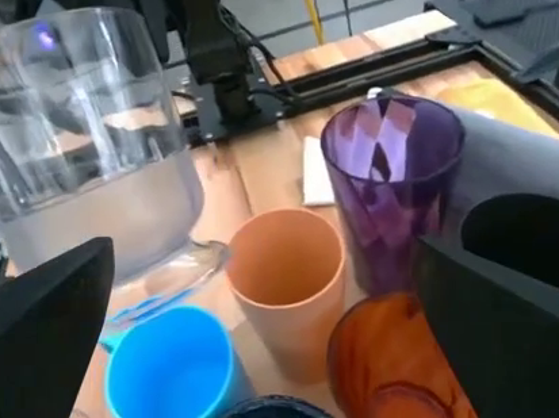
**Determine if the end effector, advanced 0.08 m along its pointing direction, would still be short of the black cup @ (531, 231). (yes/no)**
yes

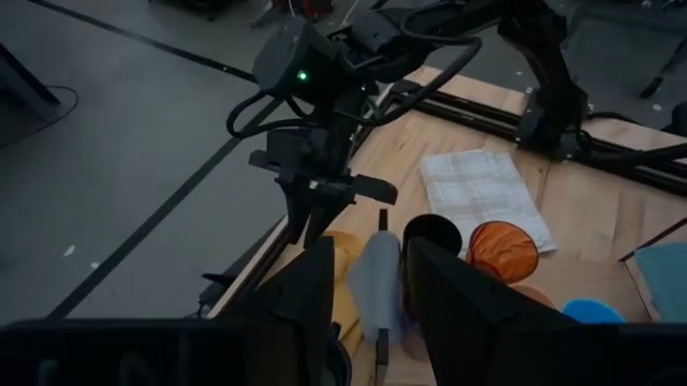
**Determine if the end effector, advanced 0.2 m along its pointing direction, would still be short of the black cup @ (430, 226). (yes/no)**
yes

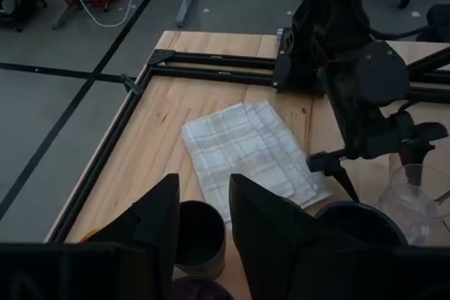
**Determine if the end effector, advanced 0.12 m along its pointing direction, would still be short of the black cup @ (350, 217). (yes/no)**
yes

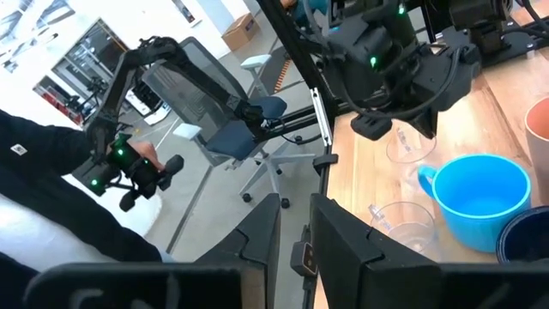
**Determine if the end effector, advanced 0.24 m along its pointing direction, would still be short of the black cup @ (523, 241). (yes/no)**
no

